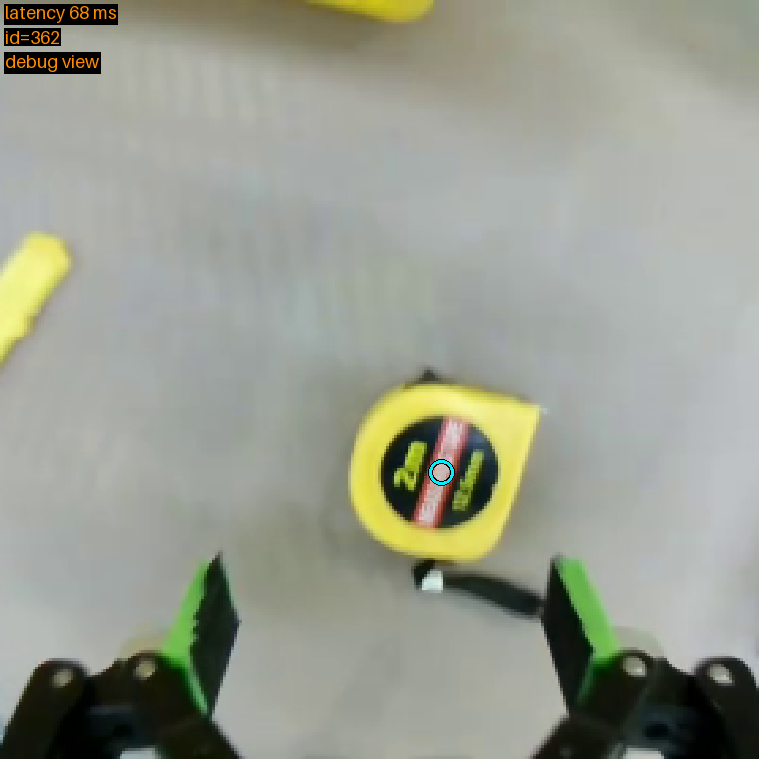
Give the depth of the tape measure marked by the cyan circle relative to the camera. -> Approximately 7.4 inches
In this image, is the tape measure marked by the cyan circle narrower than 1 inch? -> No
